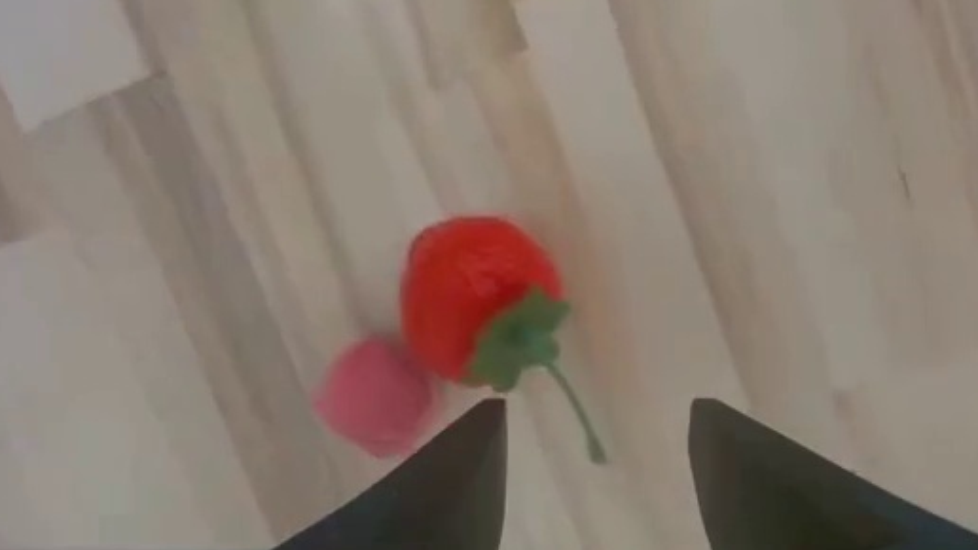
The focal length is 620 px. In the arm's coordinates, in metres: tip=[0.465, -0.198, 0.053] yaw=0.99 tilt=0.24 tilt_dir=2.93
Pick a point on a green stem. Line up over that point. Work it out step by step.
Green stem: at (597, 454)
Spot straight below the gripper: (607, 351)
Error right in the picture: about -0.002 m
Error up in the picture: about -0.029 m
Picture right, in the arm's axes = (cos(yaw), sin(yaw)) = (cos(0.99), sin(0.99)) = (0.549, 0.836)
Picture up, in the arm's axes = (-sin(yaw), cos(yaw)) = (-0.836, 0.549)
Move = error right * picture right + error up * picture up = -0.002 * (0.549, 0.836) + (-0.029) * (-0.836, 0.549) = (0.023, -0.018) m
New position = tip + move = (0.465, -0.198) + (0.023, -0.018) = (0.488, -0.216) m
Distance to move = sqrt(0.023^2 + (-0.018)^2) = 0.029 m
Lined up already (within 0.02 m)? 0.029 >= 0.02, so no
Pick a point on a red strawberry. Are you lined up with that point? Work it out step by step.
Red strawberry: at (484, 308)
Spot straight below the gripper: (607, 351)
Error right in the picture: about -0.026 m
Error up in the picture: about 0.016 m
Picture right, in the arm's axes = (cos(yaw), sin(yaw)) = (cos(0.99), sin(0.99)) = (0.549, 0.836)
Picture up, in the arm's axes = (-sin(yaw), cos(yaw)) = (-0.836, 0.549)
Move = error right * picture right + error up * picture up = -0.026 * (0.549, 0.836) + 0.016 * (-0.836, 0.549) = (-0.028, -0.013) m
New position = tip + move = (0.465, -0.198) + (-0.028, -0.013) = (0.437, -0.211) m
Distance to move = sqrt((-0.028)^2 + (-0.013)^2) = 0.031 m
Lined up (within 0.02 m)? 0.031 >= 0.02, so no
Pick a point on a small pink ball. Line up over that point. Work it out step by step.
Small pink ball: at (374, 397)
Spot straight below the gripper: (607, 351)
Error right in the picture: about -0.059 m
Error up in the picture: about -0.010 m
Picture right, in the arm's axes = (cos(yaw), sin(yaw)) = (cos(0.99), sin(0.99)) = (0.549, 0.836)
Picture up, in the arm's axes = (-sin(yaw), cos(yaw)) = (-0.836, 0.549)
Move = error right * picture right + error up * picture up = -0.059 * (0.549, 0.836) + (-0.010) * (-0.836, 0.549) = (-0.024, -0.055) m
New position = tip + move = (0.465, -0.198) + (-0.024, -0.055) = (0.441, -0.253) m
Distance to move = sqrt((-0.024)^2 + (-0.055)^2) = 0.060 m
Lined up already (within 0.02 m)? 0.060 >= 0.02, so no
